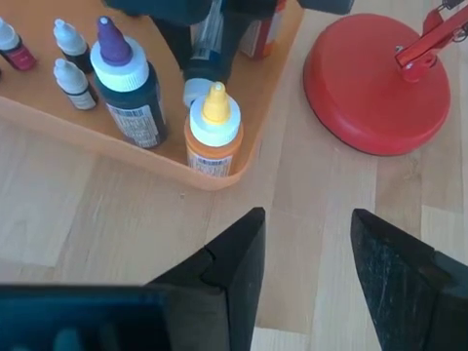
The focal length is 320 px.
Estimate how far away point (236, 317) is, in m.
0.07
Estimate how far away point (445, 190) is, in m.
0.31
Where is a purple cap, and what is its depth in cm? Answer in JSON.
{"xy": [117, 54], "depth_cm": 16.2}
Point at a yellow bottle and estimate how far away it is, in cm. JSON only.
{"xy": [213, 130], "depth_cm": 17.0}
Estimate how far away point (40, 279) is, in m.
0.21
